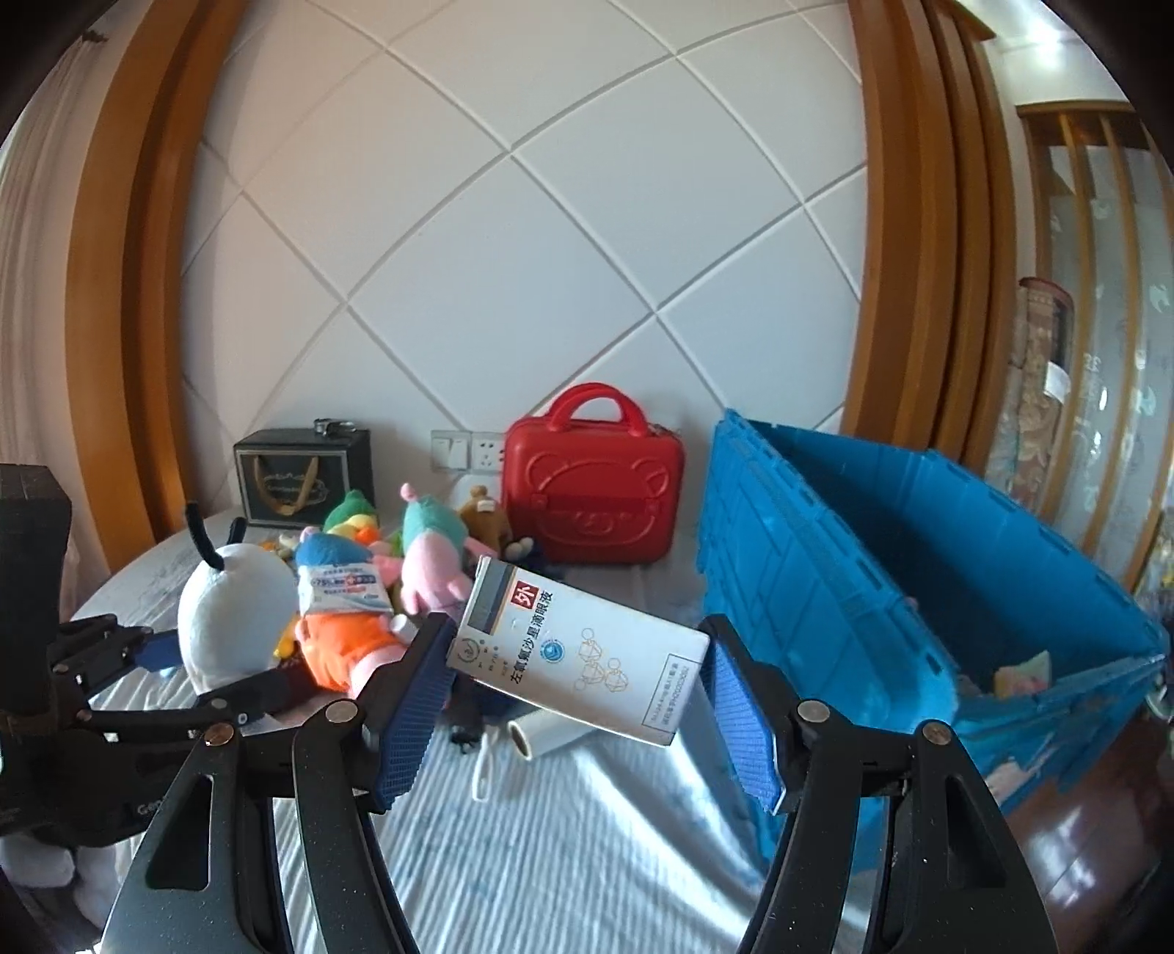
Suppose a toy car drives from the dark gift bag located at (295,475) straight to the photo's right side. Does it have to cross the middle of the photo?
yes
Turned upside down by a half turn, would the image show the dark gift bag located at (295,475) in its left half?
no
